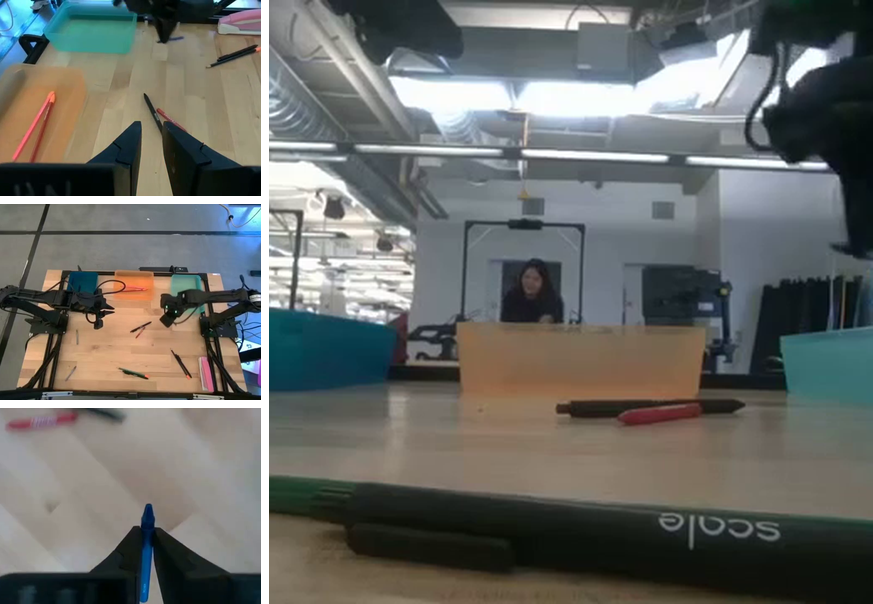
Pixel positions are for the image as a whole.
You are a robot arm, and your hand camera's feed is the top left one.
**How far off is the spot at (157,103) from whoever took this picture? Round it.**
It's roughly 42 centimeters from the lens.

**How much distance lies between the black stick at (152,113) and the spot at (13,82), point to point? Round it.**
Looks like 35 centimeters.

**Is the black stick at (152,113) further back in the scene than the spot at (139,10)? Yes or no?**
yes

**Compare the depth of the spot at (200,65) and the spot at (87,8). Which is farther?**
The more distant is the spot at (87,8).

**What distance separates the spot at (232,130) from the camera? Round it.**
Looks like 36 centimeters.

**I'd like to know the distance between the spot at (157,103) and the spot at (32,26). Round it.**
About 256 centimeters, straight-line.

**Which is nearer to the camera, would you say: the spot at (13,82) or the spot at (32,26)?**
The spot at (13,82) sits closer.

